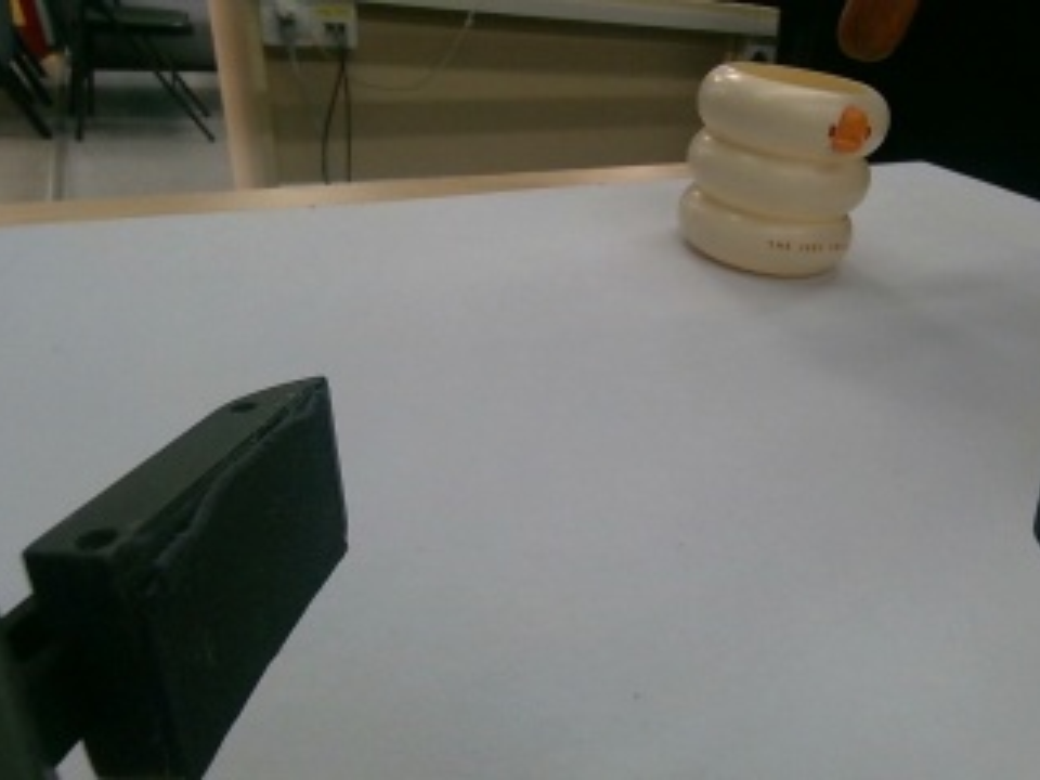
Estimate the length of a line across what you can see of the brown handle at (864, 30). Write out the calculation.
Real size ≈ 2.9 cm
Edge pixels: (840, 30), (905, 30)
Size in pixels = 905 − 840 = 65 px
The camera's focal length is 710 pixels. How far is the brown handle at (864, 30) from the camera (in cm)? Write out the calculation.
Depth = focal length × real size / size in pixels = 710 × 2.9 / 65 = 31.7 cm
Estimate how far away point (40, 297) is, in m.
0.28
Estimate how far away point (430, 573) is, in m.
0.19
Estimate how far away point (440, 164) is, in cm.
161.4
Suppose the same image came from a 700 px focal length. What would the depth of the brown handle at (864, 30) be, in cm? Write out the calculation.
Depth = focal length × real size / size in pixels = 700 × 2.9 / 65 = 31.2 cm
